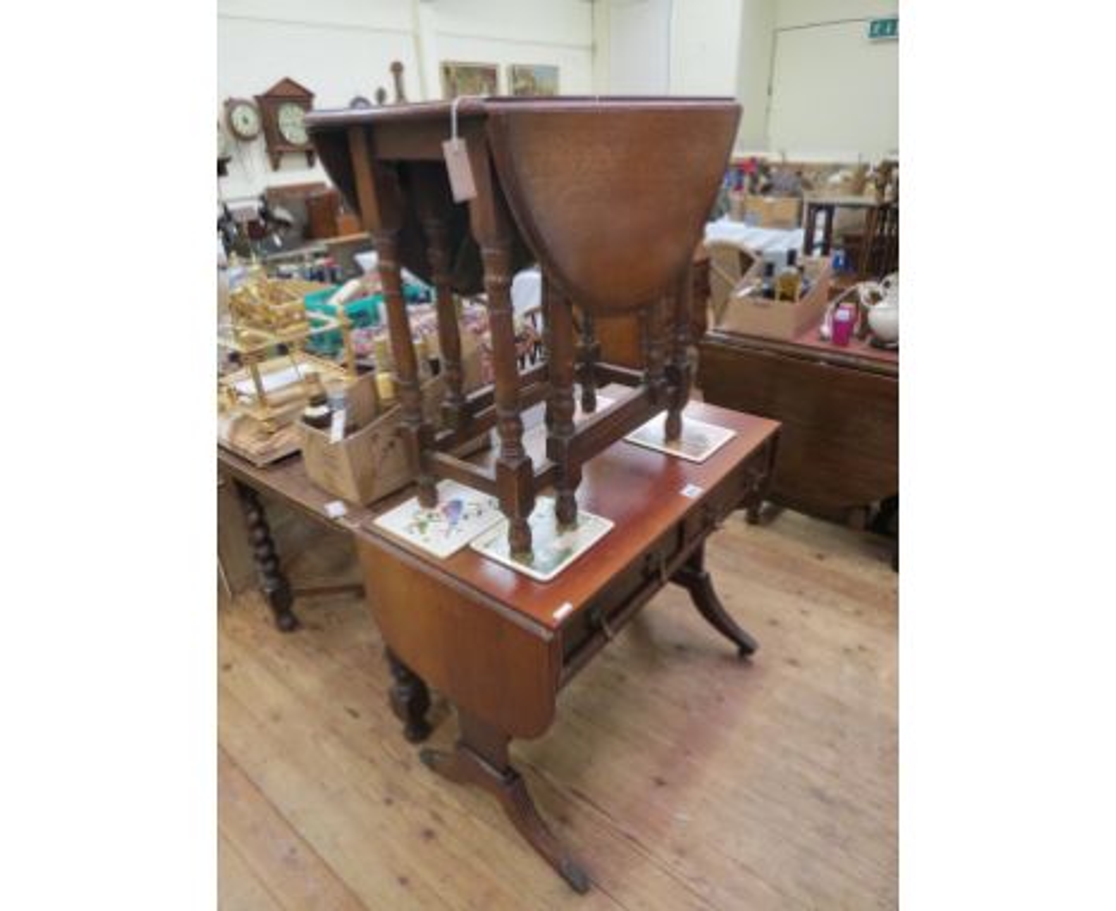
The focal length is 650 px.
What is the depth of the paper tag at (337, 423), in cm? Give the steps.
Endpoints: (340, 408), (335, 442)
True size ~ 7.1 cm
Size in the image = sqrt((340 - 335)**2 + (442 - 408)**2) = 34 px
Distance = focal length * true size / size in the image = 650 * 7.1 / 34 = 135.7 cm
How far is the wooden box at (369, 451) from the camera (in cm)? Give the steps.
Endpoints: (298, 435), (442, 389)
True size ~ 31.4 cm
Size in the image = sqrt((442 - 298)**2 + (435 - 389)**2) = 151 px
Distance = focal length * true size / size in the image = 650 * 31.4 / 151 = 135.2 cm
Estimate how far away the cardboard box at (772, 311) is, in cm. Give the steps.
Endpoints: (728, 298), (829, 298)
True size ~ 33.1 cm
Size in the image = 829 - 728 = 101 px
Distance = focal length * true size / size in the image = 650 * 33.1 / 101 = 213.0 cm
